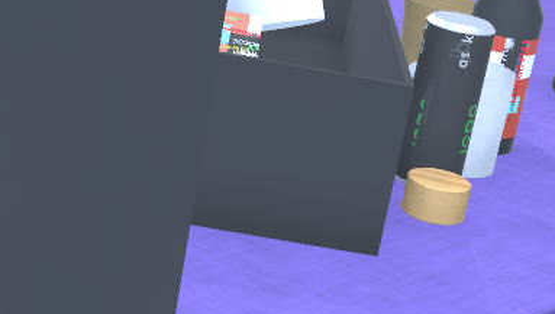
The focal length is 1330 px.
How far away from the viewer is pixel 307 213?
885 millimetres

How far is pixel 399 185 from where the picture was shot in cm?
103.9

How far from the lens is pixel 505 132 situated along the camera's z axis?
115.8 cm

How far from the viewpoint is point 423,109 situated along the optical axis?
101.8cm

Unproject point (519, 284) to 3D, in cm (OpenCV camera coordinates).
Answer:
(16.2, 8.5, 89.2)

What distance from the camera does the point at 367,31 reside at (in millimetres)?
1195

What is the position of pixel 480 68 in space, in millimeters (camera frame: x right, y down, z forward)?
(153, -67, 1009)

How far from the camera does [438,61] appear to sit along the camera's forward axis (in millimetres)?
1004

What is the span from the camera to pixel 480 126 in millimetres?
1075

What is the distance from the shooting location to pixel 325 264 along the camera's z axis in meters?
0.866

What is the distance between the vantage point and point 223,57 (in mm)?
851

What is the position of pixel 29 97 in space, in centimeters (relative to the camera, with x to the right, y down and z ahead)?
(-10.1, -2.4, 54.2)

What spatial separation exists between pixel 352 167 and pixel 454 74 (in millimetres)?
168
